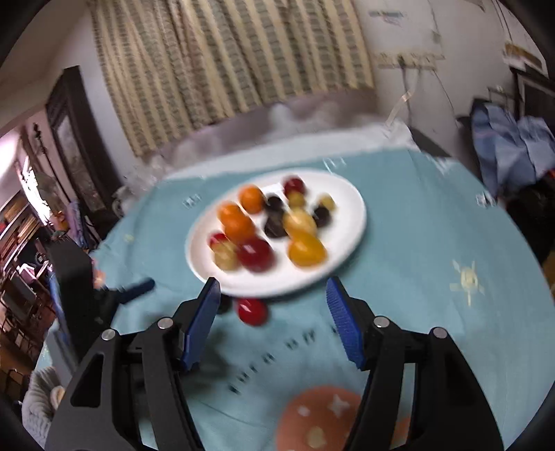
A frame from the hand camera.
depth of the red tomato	0.196 metres
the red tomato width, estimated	0.032 metres
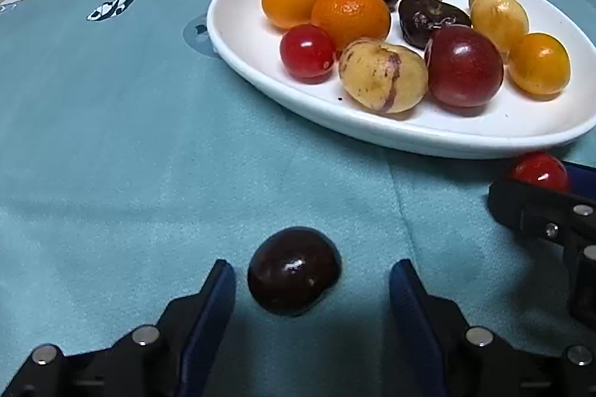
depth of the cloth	0.161 metres
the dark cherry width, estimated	0.032 metres
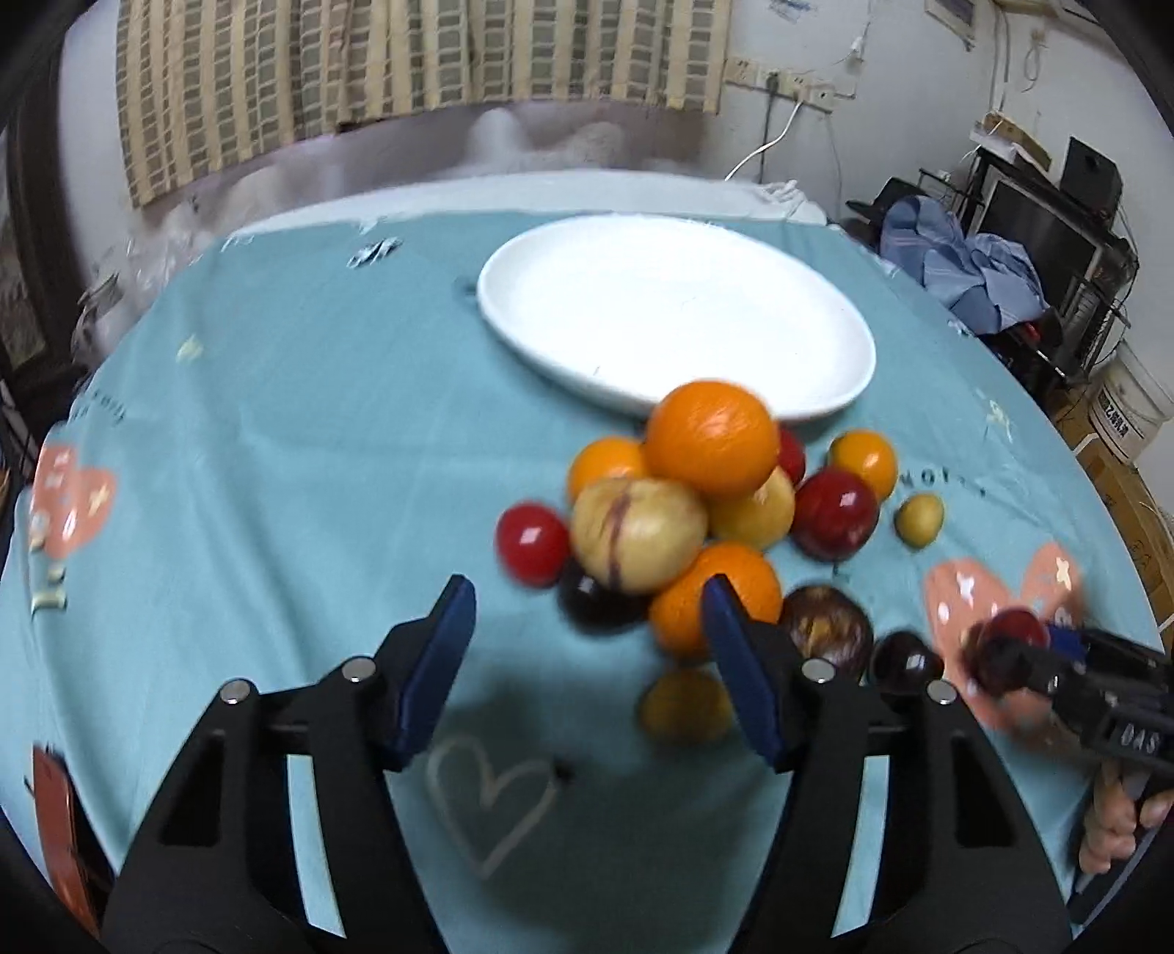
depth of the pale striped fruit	0.118 metres
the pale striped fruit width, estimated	0.039 metres
